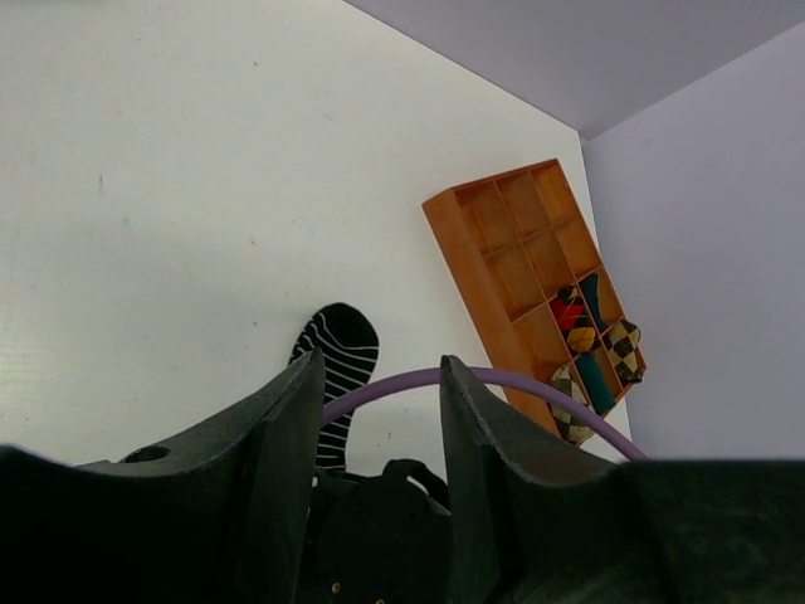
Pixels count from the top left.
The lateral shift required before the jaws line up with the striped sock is five centimetres to the left.
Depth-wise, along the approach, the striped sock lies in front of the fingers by twenty centimetres.
